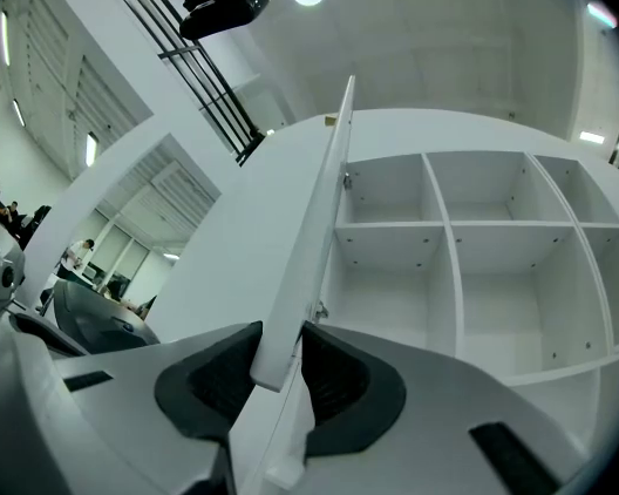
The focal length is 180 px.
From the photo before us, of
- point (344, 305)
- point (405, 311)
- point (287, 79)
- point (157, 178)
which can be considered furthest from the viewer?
point (287, 79)

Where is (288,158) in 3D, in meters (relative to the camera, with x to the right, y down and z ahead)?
(-0.166, -0.776, 1.440)

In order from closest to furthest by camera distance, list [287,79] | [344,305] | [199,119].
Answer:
[344,305] → [199,119] → [287,79]

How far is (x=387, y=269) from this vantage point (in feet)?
1.874

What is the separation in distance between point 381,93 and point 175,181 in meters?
4.296

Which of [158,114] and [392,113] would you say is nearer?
[158,114]

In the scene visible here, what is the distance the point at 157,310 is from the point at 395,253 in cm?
140.1

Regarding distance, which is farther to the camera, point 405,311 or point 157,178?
point 157,178

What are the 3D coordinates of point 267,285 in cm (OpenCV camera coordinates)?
(-17.6, 16.6, 74.0)

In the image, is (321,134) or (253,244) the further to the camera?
(321,134)

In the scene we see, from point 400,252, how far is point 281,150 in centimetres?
161.0

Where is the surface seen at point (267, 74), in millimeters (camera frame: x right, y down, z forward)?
(-632, -3061, 2284)

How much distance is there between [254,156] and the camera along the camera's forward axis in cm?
189.2

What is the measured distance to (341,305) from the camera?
0.570 m

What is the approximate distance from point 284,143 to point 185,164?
3.457 feet

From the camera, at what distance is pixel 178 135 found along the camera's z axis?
110.1cm

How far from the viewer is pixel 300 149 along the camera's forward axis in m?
1.471

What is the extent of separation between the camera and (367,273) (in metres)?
0.609

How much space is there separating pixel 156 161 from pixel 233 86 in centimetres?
170.5

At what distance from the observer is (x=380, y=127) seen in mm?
1210

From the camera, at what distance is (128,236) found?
147.37 inches

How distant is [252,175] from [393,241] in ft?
4.916

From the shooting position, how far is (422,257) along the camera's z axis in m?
0.475
